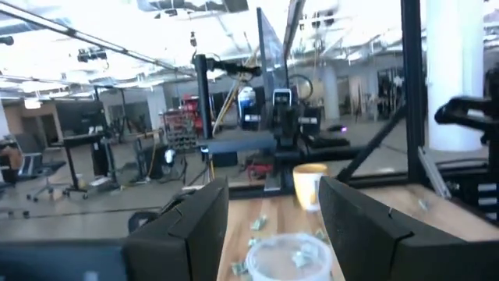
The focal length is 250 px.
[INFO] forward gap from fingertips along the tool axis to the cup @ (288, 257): 0.184 m
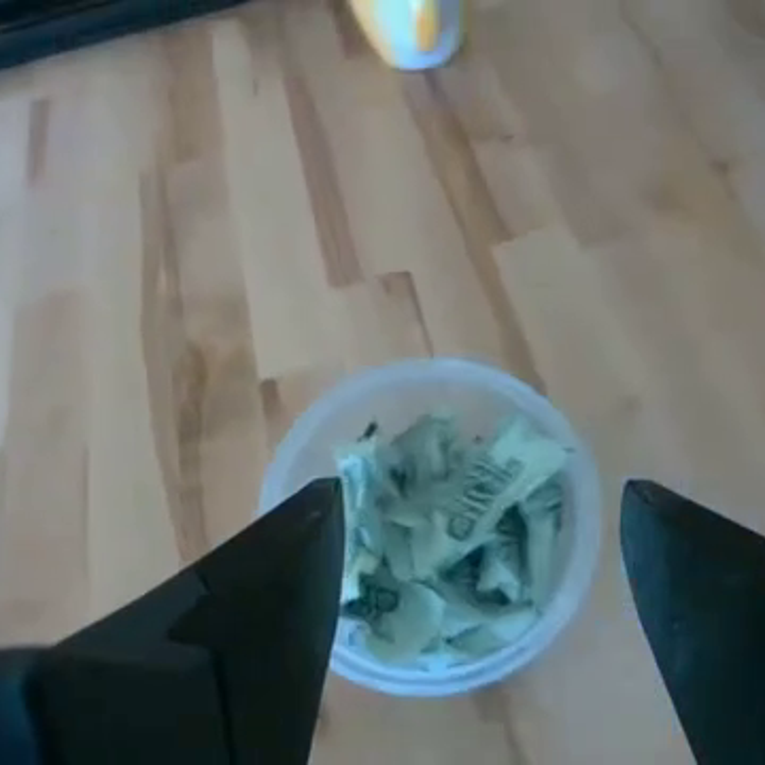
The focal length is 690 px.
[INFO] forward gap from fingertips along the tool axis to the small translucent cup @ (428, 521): 0.090 m
